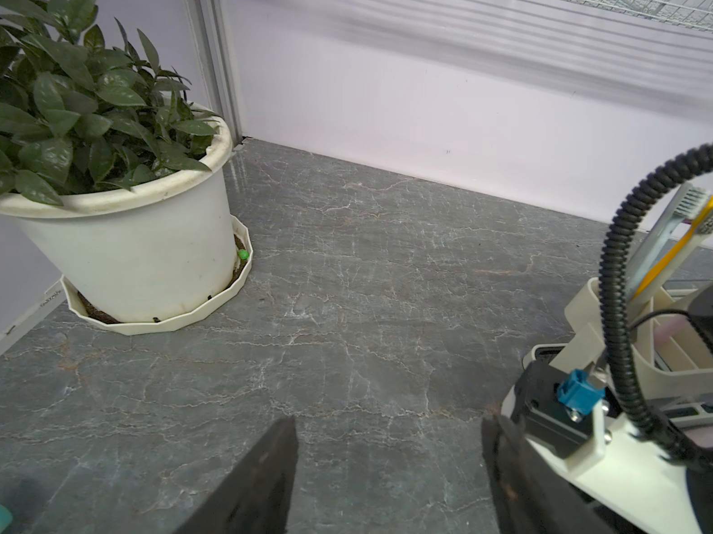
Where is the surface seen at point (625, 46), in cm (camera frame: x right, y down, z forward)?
(36.9, -28.3, 37.9)

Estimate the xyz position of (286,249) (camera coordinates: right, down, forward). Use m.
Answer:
(-0.084, -0.021, 0.386)

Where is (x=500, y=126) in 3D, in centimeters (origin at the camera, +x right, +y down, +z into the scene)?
(23.8, -21.8, 47.8)

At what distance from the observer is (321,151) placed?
0.585 meters

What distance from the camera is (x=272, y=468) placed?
83mm

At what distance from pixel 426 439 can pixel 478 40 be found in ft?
1.602

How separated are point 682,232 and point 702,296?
15.0 centimetres

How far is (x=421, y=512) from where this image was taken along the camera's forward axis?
21.9 centimetres

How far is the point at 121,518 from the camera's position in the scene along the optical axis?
8.40 inches

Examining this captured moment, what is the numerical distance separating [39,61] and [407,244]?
1.130 feet

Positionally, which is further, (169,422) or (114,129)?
(169,422)

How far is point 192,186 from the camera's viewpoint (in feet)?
0.750

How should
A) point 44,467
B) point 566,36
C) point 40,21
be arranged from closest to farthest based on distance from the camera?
point 40,21, point 44,467, point 566,36

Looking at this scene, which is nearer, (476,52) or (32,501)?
(32,501)

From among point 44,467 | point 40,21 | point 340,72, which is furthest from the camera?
point 340,72

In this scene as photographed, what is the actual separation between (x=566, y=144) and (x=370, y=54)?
1.133 feet

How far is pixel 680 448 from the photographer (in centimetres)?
12.3

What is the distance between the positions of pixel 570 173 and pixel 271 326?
52.9cm

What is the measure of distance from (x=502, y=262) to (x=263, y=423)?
1.101 feet

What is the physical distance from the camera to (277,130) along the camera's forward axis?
1.905 feet

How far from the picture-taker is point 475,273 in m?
0.383

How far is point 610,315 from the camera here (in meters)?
0.124

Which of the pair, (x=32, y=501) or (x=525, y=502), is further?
(x=32, y=501)
